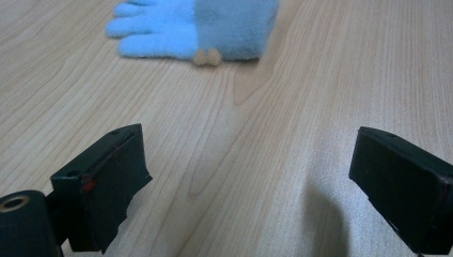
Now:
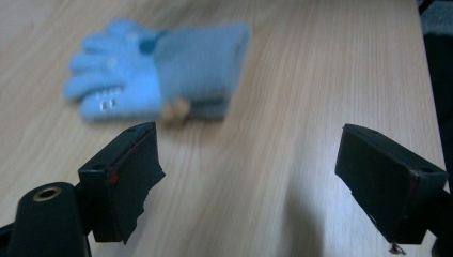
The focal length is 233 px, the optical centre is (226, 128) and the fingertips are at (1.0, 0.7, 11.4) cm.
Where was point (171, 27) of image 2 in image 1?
out of view
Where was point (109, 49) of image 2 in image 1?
[152, 3]
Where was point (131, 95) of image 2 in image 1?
[169, 40]
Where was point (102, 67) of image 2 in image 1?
[142, 16]
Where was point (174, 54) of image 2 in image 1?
[214, 12]
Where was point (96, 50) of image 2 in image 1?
[138, 1]
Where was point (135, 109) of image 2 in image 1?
[171, 51]
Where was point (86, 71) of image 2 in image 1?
[127, 17]
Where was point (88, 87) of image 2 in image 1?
[127, 31]
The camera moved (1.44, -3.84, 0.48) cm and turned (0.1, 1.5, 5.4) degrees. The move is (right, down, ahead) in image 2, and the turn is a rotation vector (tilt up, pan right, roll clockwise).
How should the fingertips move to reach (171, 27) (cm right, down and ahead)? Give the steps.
Same point in image 1: out of view, so can't triangulate
Depth by eye ~ 21.0 cm
Right of the camera = (x - centre x) * depth / focal length = (171 - 226) * 21.0 / 233 = -5.0 cm
Down from the camera = (y - centre y) * depth / focal length = (27 - 128) * 21.0 / 233 = -9.1 cm
Offset = (right, down, depth) - fingertips = (-5.0, -9.1, 21.0) - (1.0, 0.7, 11.4) = (-6.0, -9.8, 9.6) cm
Between the fingers? no
